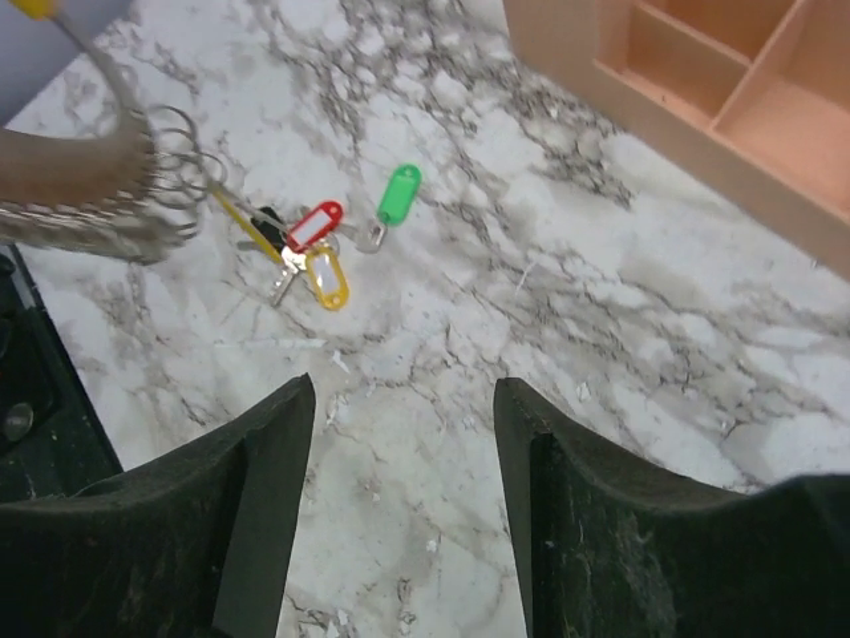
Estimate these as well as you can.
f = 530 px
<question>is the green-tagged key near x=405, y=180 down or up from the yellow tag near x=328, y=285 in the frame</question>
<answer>up</answer>
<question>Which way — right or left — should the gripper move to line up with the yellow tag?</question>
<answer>left</answer>
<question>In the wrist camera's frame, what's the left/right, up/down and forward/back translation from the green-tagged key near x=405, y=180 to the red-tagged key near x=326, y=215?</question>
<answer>left 5.9 centimetres, down 2.3 centimetres, forward 1.1 centimetres</answer>
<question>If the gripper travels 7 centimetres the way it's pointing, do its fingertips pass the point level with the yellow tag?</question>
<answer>no</answer>
